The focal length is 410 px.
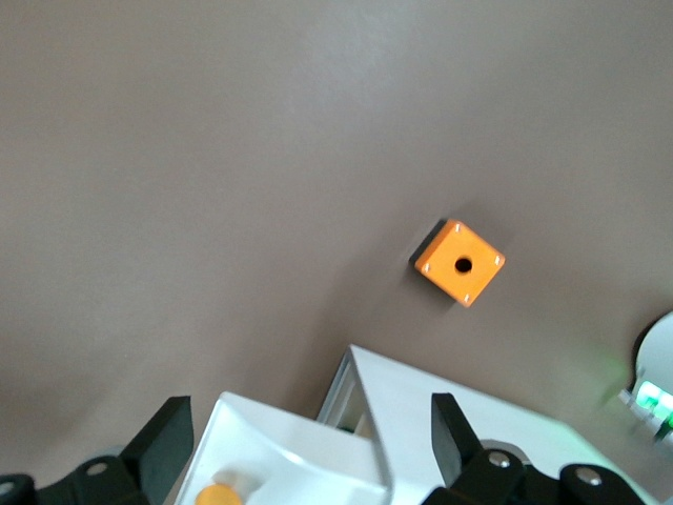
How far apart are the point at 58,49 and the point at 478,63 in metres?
0.492

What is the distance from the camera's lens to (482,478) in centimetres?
9.7

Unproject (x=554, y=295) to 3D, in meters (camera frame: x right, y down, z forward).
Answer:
(0.297, 0.056, 0.558)

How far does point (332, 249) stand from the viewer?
524 millimetres

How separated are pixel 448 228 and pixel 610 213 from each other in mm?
246

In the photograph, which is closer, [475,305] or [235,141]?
[235,141]

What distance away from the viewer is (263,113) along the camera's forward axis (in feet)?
1.600

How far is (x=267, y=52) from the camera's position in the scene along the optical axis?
18.74 inches

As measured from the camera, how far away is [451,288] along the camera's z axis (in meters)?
0.481

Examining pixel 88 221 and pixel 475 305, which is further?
pixel 475 305

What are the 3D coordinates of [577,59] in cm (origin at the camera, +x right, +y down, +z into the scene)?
(29.8, -24.3, 50.3)

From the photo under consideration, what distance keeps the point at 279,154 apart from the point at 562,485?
456 mm

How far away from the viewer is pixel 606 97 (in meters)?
0.514

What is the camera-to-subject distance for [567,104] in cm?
51.2

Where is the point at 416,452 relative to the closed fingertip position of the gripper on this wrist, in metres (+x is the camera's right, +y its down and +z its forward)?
(0.078, 0.111, 0.183)

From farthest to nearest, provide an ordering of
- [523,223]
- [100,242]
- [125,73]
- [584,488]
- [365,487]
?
[523,223] > [100,242] > [125,73] > [365,487] > [584,488]

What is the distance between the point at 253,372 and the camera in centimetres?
54.6

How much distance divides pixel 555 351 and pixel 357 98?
1.451 feet

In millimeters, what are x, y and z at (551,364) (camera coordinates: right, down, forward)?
(303, 158, 577)

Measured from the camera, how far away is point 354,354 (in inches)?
20.21

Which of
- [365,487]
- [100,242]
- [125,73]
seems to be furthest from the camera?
[100,242]

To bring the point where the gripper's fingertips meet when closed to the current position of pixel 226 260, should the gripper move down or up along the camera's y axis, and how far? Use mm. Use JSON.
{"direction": "up", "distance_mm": 52}

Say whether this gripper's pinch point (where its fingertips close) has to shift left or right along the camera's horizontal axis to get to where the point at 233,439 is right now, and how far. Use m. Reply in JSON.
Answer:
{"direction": "left", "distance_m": 0.072}

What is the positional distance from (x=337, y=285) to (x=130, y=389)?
306mm

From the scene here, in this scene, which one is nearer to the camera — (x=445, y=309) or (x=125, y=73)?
(x=125, y=73)

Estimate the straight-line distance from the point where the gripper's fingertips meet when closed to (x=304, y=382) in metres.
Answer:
0.408

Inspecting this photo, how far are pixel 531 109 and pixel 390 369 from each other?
374mm
